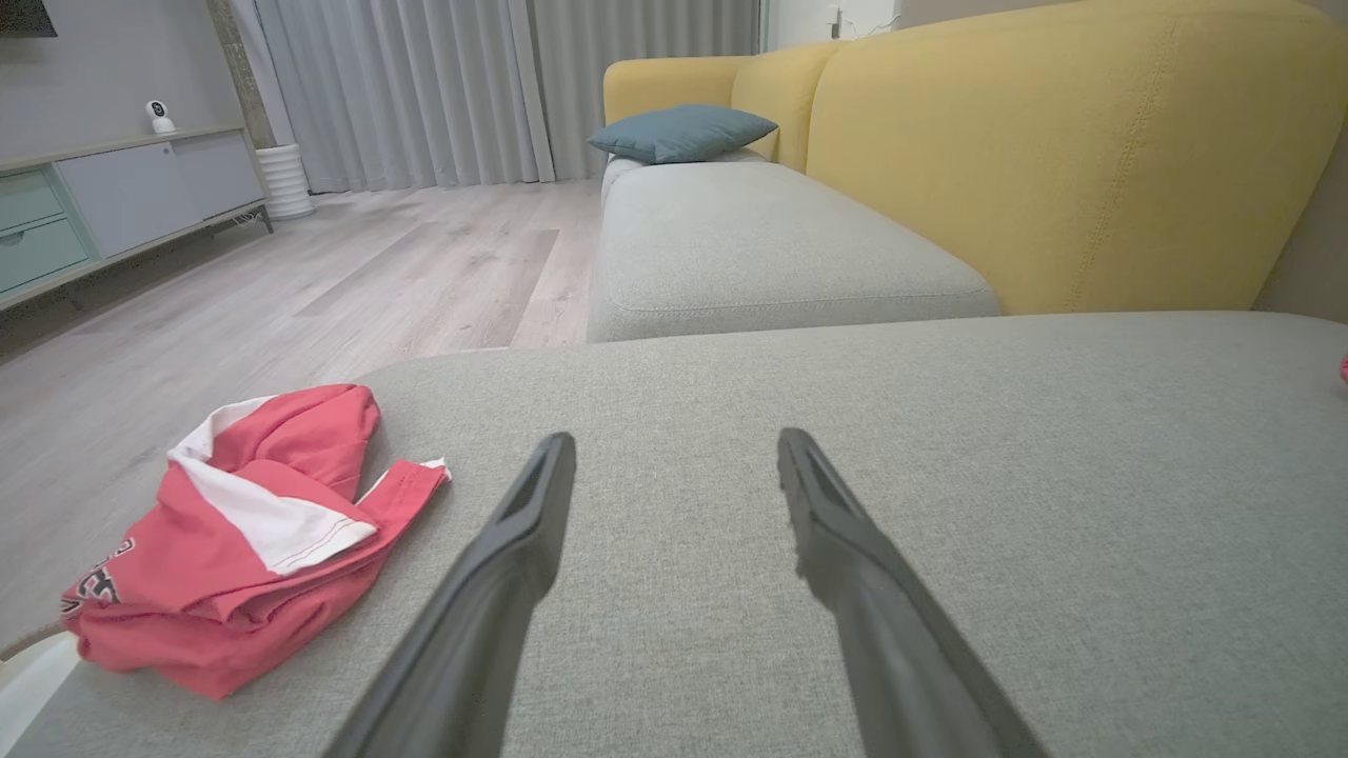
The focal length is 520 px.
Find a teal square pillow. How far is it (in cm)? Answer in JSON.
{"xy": [690, 133], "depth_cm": 160.5}
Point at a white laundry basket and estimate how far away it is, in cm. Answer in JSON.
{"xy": [282, 170], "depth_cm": 267.3}
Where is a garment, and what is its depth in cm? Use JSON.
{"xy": [250, 556], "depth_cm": 23.2}
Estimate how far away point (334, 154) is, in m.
3.36
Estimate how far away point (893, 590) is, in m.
0.07
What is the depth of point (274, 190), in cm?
266.1
